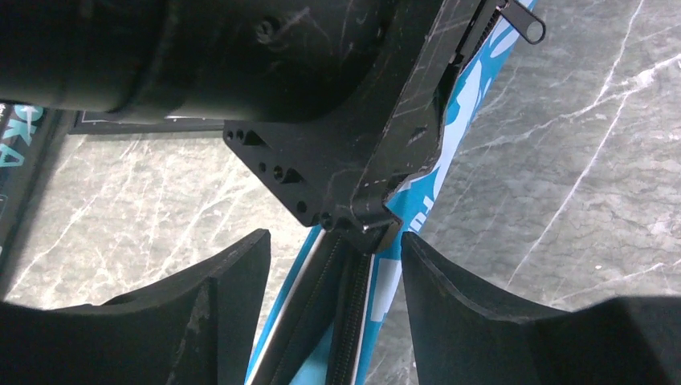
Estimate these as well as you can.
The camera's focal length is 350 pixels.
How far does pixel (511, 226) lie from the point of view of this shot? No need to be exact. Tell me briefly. Maybe 309 millimetres.
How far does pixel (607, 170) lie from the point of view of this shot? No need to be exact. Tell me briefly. Maybe 304 millimetres.
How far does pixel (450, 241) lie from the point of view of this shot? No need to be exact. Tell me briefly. Maybe 315 millimetres.
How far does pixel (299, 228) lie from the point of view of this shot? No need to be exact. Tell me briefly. Maybe 345 millimetres.
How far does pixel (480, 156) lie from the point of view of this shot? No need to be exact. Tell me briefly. Maybe 329 millimetres.
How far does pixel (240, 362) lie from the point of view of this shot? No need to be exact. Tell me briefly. Maybe 110 millimetres.
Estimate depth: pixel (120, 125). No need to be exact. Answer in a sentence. It's 395 millimetres away.
